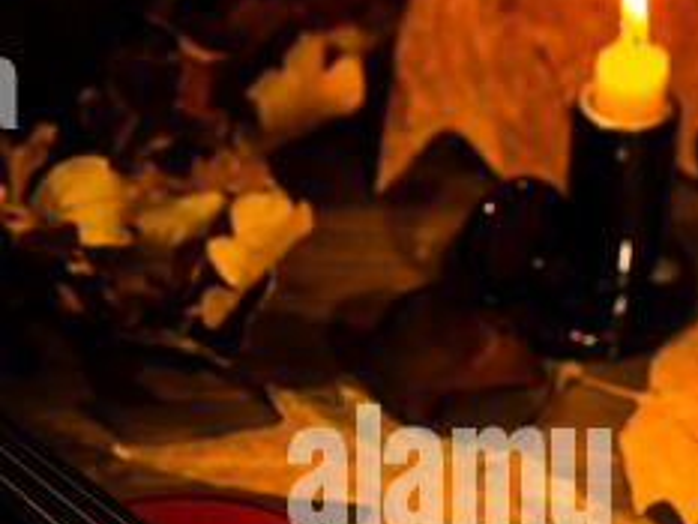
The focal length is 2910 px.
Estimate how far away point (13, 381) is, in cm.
107.7
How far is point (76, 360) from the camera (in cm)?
108.9
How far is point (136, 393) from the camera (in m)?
1.076
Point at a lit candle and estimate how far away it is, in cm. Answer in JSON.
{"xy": [633, 61], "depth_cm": 107.3}
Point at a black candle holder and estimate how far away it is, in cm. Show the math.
Position in the image: (618, 241)
Endpoints: (609, 357), (627, 130)
Size in pixels = √((627 - 609)² + (357 - 130)²) = 228 px
Real size ≈ 8.6 cm
Distance = focal length · real size / size in pixels = 2910 · 8.6 / 228 = 109.8 cm
